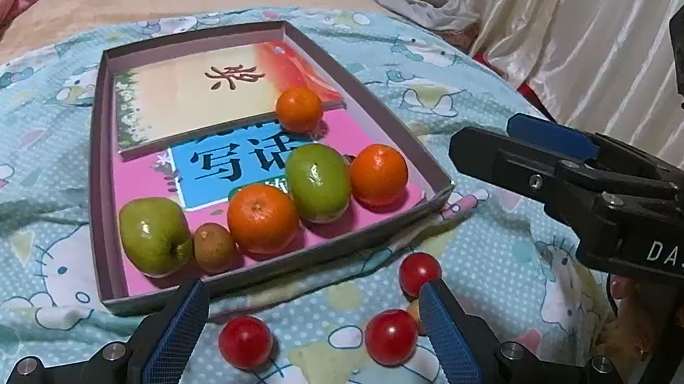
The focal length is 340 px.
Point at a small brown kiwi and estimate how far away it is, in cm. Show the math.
Location: (213, 243)
Edges: (193, 249), (236, 246)
Span in pixels = sqrt((236 - 193)**2 + (249 - 246)**2) = 43 px
Real span ~ 2.3 cm
Distance = focal length * real span / span in pixels = 340 * 2.3 / 43 = 18.2 cm
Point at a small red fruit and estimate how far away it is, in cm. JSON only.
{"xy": [246, 338], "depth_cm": 14.9}
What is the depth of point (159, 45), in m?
0.322
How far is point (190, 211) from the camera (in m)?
0.209
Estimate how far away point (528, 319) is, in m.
0.188
